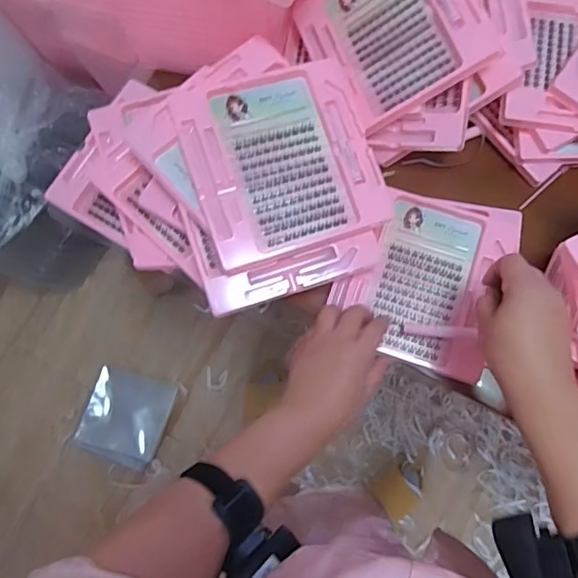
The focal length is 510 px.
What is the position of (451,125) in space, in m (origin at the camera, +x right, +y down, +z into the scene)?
(0.186, -0.187, 0.566)

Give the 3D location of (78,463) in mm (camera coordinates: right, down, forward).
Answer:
(-565, 469, 1471)

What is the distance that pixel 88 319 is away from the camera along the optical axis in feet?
5.084

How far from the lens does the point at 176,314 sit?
1466 millimetres

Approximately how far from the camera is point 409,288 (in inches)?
23.82

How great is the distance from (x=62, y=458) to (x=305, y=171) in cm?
126.4

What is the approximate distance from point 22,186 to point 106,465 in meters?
0.770

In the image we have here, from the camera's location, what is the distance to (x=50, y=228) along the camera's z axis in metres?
1.323

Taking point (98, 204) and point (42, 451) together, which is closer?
point (98, 204)

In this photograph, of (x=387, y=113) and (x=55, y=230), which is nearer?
(x=387, y=113)

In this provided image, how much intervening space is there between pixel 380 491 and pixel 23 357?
1.060m

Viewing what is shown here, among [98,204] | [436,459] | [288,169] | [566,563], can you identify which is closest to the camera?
[566,563]

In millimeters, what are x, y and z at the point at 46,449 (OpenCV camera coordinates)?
(-650, 429, 1470)

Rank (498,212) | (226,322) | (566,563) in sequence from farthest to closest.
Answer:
(226,322) > (498,212) > (566,563)

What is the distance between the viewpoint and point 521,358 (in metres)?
0.408

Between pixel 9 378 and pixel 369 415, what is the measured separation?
101.7cm

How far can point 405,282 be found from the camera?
0.608 metres

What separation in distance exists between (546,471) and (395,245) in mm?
312

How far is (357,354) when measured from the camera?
514 millimetres

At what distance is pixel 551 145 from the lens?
1.917 ft

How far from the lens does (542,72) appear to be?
0.583 metres

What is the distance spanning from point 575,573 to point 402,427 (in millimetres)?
1023

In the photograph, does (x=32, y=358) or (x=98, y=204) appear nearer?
(x=98, y=204)
